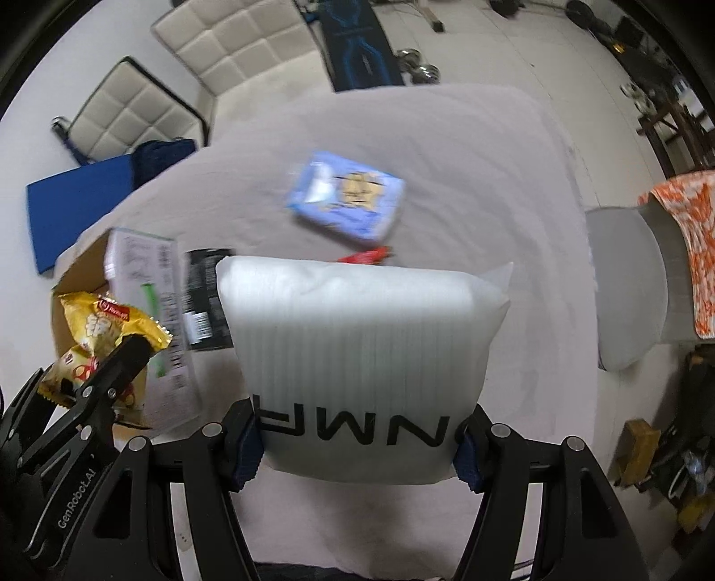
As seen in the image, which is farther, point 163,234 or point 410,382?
point 163,234

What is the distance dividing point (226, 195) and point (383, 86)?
3.224 feet

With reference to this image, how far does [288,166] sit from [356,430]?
27.6 cm

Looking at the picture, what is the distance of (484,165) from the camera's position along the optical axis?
226 millimetres

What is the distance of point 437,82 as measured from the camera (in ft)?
2.841

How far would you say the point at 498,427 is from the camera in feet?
0.244

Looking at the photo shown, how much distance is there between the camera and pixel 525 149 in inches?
8.52

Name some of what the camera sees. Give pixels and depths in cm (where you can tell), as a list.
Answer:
- orange cloth [688, 246]
- grey chair [626, 286]
- yellow chip bag [103, 330]
- white pillow-like bag [357, 339]: 7.6 cm

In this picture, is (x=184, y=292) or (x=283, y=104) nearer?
(x=184, y=292)

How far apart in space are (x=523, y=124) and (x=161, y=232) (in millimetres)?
488

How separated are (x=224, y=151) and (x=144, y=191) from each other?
190 millimetres

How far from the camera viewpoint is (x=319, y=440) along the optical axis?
0.269ft

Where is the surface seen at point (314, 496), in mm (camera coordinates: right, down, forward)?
(-52, 234, 270)

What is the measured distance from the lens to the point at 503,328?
8.90 inches

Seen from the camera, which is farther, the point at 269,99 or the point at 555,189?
the point at 269,99

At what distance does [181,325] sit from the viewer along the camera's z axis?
11.76 inches

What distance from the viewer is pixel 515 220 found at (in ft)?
0.727

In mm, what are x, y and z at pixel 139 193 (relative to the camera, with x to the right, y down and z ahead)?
(-377, -190, 333)
